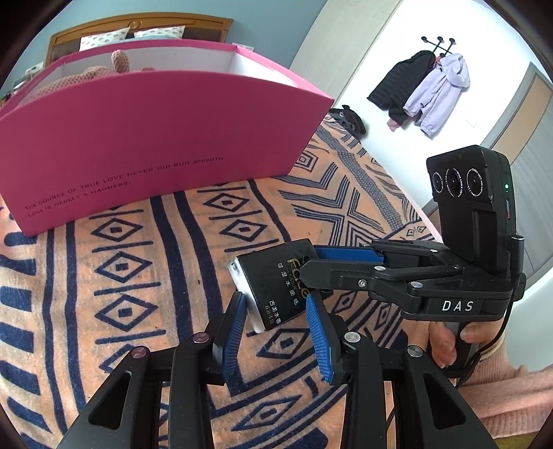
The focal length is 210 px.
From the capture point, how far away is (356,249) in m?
0.155

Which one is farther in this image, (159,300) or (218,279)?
(218,279)

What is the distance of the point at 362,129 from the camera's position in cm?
135.7

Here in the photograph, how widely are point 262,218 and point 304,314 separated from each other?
90 millimetres

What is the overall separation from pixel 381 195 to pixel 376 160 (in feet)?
4.390

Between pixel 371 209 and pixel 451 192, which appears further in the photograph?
pixel 371 209

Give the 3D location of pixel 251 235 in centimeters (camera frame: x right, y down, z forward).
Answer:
(-2.2, -0.7, 17.2)

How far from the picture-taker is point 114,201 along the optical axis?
0.128m

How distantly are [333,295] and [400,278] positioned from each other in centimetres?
7.7

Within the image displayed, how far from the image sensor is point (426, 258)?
0.466 ft

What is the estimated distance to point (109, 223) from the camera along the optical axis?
124mm

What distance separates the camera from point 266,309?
114 millimetres

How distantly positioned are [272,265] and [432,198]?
4.841 ft

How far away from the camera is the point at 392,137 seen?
4.083 ft

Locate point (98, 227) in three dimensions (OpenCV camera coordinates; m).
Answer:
(-0.135, -0.013, 0.118)

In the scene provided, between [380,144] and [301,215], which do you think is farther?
[380,144]

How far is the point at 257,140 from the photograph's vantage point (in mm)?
166
